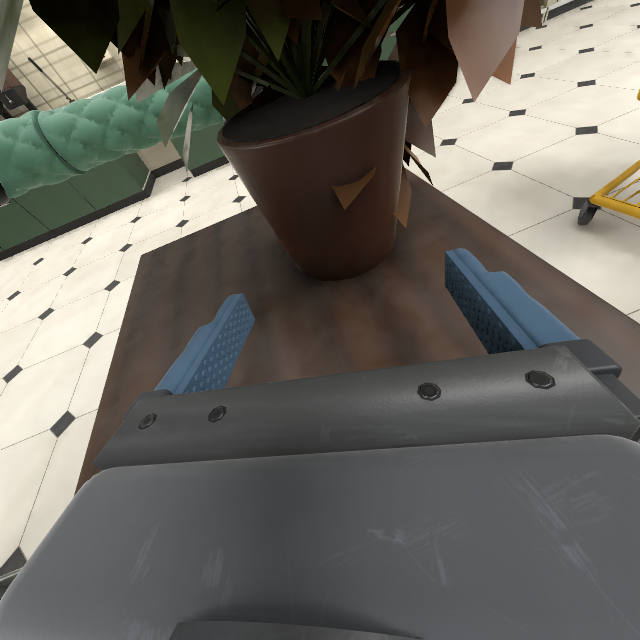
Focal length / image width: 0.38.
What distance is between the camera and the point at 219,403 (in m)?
0.070

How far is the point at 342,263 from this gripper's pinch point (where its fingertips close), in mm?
94

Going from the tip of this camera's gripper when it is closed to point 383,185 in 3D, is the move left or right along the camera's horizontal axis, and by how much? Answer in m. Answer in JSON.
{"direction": "right", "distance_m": 0.035}

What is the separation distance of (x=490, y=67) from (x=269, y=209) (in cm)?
15.0

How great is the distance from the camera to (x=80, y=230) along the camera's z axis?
129.62 inches

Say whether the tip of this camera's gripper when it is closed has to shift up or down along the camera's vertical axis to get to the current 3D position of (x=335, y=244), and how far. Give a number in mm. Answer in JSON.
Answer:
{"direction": "up", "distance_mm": 44}

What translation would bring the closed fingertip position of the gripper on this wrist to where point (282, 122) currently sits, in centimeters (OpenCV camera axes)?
(-3.5, -10.8, 1.9)

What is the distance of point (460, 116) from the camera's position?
2.419 m

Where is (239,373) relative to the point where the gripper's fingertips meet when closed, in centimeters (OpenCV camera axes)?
(-7.8, 6.2, 7.3)

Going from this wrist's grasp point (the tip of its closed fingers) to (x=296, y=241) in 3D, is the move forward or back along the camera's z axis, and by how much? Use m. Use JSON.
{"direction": "forward", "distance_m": 0.075}

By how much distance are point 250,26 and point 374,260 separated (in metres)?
0.175

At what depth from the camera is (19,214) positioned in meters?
3.070

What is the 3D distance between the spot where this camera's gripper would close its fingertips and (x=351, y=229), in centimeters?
8.0

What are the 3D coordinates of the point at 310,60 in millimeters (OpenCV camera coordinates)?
(-6, -170, 176)

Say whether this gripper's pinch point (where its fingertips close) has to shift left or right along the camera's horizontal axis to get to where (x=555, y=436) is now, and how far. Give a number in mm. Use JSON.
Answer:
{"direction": "right", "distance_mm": 29}

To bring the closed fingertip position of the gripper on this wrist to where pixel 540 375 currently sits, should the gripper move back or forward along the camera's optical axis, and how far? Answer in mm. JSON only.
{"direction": "back", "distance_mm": 98}

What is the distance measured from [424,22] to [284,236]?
6.54 inches

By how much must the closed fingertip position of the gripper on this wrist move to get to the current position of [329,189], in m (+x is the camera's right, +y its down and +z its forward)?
(-0.005, -0.069, 0.027)

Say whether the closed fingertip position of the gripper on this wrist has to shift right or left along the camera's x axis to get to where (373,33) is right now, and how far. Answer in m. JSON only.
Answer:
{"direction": "right", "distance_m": 0.022}

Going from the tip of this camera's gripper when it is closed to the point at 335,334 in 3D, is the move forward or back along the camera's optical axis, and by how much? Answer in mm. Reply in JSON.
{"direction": "forward", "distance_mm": 71}
